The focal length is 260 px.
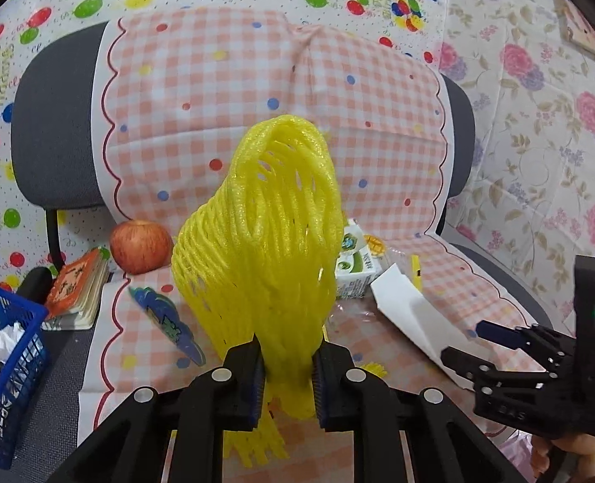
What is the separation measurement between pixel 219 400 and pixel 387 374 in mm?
174

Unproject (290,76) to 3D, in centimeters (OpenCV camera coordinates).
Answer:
(-0.6, -20.5, 27.2)

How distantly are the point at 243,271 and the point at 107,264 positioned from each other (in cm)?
29.2

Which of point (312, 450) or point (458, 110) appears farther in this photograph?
point (458, 110)

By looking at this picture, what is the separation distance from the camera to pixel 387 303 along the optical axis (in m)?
0.23

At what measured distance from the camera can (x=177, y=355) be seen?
0.19 m

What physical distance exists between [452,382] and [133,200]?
1.356 ft

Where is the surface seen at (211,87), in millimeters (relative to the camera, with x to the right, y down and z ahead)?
(-96, -179, 245)

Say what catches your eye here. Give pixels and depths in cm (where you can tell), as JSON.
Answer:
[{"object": "apple", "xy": [141, 247], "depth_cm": 26.0}, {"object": "yellow foam fruit net", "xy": [268, 228]}, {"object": "small book", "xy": [76, 288], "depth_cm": 19.2}, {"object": "paper", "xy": [406, 311], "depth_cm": 23.6}]

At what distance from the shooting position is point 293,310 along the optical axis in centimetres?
7.9

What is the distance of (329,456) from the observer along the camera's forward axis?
125 millimetres

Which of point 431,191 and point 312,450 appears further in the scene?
point 431,191

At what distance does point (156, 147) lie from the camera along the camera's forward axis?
25.2cm

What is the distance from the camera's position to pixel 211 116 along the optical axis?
25.7cm

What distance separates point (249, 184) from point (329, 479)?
0.18m

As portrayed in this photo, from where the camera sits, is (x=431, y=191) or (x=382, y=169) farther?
(x=431, y=191)

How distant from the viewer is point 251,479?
0.353 feet

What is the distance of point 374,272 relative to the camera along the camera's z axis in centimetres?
23.4
